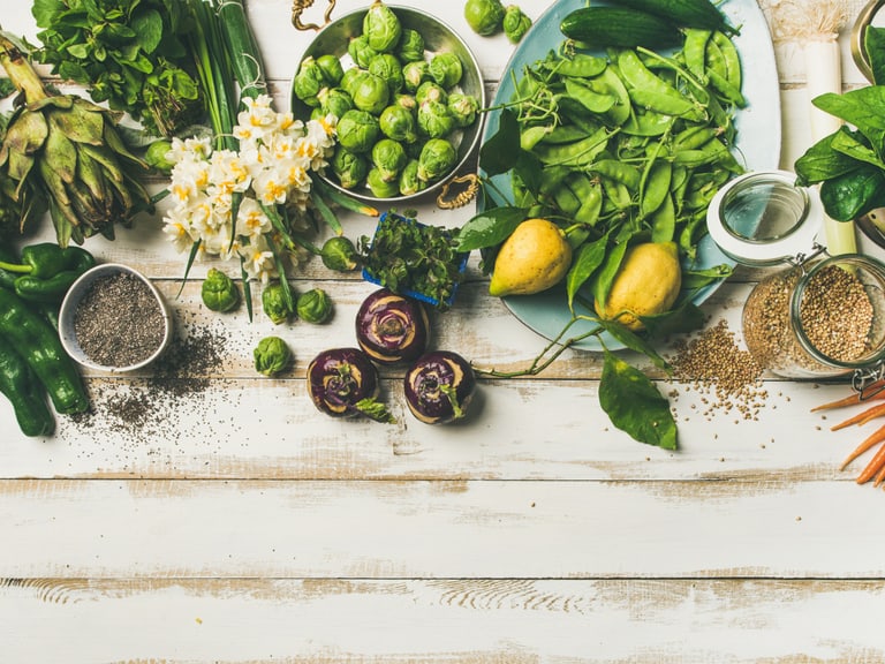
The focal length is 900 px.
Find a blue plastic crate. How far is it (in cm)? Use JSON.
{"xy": [407, 291], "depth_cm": 77.8}
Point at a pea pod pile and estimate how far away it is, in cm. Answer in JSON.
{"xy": [628, 138], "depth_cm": 78.6}
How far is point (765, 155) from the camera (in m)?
0.79
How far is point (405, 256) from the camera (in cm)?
76.5
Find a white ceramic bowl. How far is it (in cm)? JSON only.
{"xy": [76, 301], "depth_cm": 81.7}
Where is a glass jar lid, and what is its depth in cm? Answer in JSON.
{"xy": [765, 218], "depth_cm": 79.2}
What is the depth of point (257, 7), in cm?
83.7
